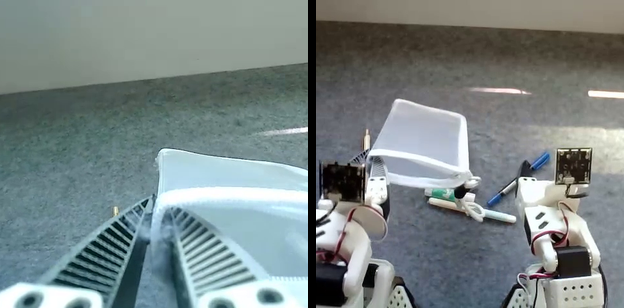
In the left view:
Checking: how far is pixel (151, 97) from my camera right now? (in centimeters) 45.5 centimeters from the camera.
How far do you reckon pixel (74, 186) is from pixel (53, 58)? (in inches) My estimate is 9.1 inches.
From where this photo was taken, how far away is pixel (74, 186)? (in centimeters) Somewhere near 34.6 centimeters.
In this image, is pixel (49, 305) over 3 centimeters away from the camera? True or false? True.
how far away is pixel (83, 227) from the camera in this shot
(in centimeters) Maybe 30.6 centimeters.
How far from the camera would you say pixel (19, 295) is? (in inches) Close to 3.0 inches.
